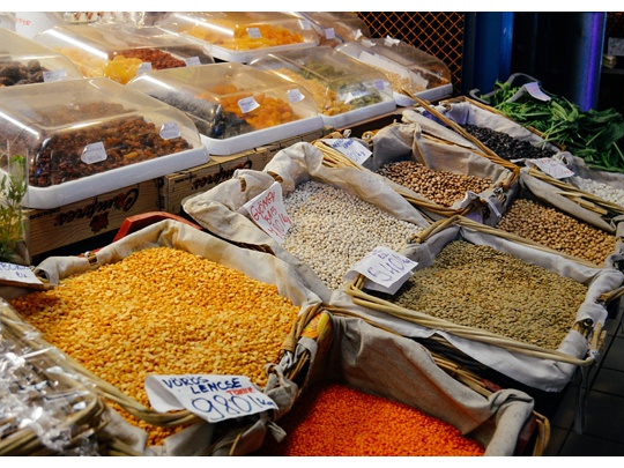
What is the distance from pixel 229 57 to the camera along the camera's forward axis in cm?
371

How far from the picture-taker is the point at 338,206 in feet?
7.83

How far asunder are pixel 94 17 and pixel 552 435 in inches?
142

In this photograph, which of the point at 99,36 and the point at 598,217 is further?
the point at 99,36

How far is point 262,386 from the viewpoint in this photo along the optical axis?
1.52 meters

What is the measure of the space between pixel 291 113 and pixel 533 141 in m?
1.20

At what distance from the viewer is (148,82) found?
2.94m

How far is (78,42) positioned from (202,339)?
2341mm

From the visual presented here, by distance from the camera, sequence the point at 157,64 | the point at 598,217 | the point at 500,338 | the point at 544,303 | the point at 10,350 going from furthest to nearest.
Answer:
1. the point at 157,64
2. the point at 598,217
3. the point at 544,303
4. the point at 500,338
5. the point at 10,350

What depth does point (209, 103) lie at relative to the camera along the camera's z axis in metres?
2.77

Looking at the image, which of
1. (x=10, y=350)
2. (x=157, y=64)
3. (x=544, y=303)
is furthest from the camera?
(x=157, y=64)

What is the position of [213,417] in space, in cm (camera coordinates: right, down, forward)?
(-18, 34, 128)

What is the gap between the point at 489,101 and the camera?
12.7 ft

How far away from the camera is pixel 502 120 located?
3.44m

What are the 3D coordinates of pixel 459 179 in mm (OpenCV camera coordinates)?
(582, -215, 2762)

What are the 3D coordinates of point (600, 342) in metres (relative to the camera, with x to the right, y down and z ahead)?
(0.72, 0.27, 1.75)

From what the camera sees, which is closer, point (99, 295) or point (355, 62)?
point (99, 295)

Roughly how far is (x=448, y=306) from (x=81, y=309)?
3.15ft

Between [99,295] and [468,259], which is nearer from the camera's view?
[99,295]

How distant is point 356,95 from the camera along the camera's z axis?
132 inches

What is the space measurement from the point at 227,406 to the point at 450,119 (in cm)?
220

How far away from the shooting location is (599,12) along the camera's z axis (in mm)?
4295

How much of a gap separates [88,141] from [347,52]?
2102 mm
